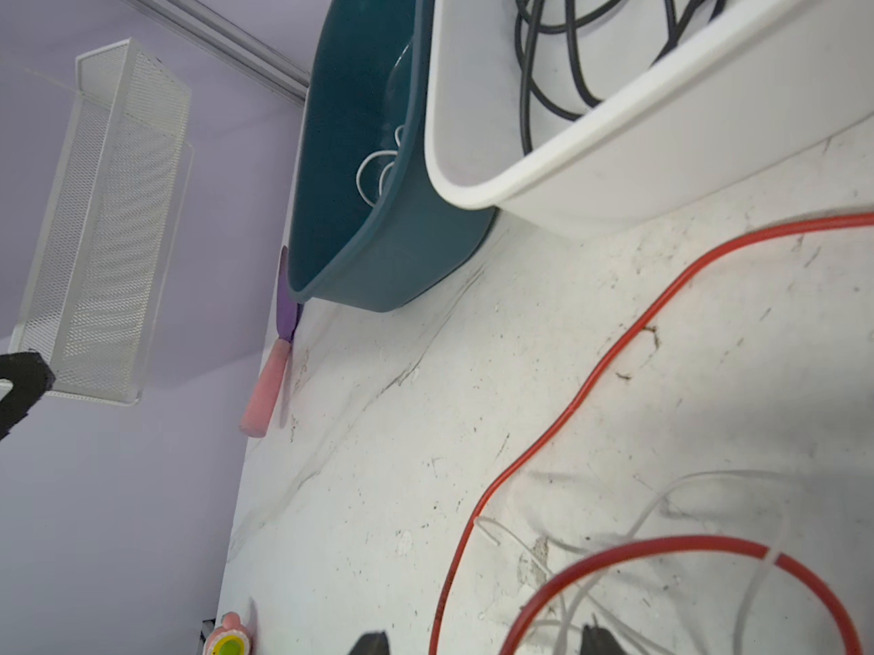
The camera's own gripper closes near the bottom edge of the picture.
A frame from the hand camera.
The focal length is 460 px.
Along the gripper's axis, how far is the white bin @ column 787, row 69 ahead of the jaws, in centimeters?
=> Something like 5.5 cm.
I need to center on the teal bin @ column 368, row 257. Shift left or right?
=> Left, judging by the image.
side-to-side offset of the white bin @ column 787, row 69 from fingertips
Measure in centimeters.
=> Just about 6.8 cm right.
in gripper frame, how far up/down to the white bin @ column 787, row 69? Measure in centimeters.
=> Shift 10.2 cm up.
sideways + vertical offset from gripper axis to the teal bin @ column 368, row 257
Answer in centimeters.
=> It's 5.3 cm left and 4.1 cm up in the gripper's frame.
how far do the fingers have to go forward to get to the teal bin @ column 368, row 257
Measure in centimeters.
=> 17.3 cm along the approach axis.
